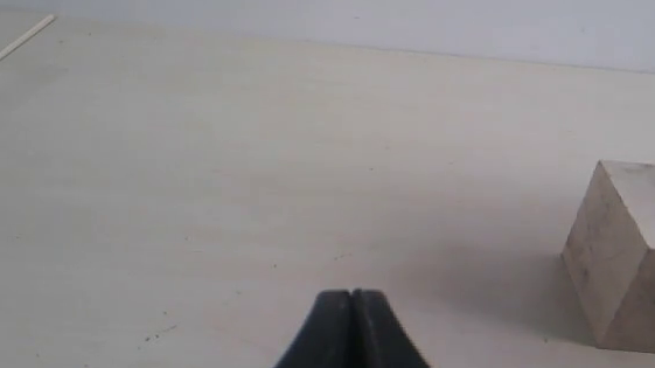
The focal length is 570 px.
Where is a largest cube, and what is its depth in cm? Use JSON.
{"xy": [654, 255], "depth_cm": 28.4}
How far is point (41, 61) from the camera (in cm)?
58.7
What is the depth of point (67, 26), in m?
0.67
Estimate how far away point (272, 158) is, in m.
0.47
